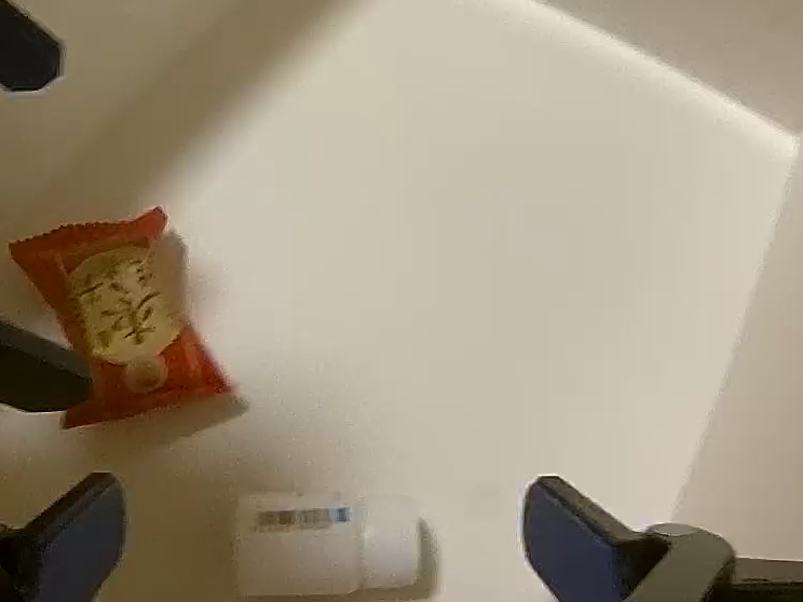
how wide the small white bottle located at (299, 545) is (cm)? 2.7 centimetres
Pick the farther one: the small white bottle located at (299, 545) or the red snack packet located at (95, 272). Looks like the red snack packet.
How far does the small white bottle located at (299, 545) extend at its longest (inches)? My estimate is 1.9 inches.
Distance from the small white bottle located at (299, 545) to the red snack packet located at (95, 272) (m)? Straight line: 0.100 metres.
